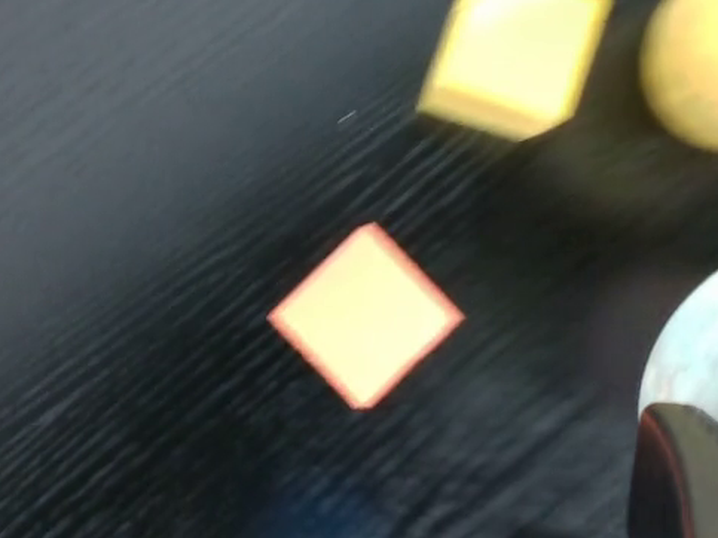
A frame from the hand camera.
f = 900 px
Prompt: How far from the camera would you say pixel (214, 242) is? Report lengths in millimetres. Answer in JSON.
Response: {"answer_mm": 282}

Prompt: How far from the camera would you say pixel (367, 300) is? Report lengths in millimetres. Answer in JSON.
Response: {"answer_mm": 236}

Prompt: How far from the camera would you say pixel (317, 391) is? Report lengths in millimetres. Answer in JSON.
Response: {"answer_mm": 282}

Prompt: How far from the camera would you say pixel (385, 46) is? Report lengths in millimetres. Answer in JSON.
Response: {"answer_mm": 286}

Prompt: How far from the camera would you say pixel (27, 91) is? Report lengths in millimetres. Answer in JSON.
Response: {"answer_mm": 284}

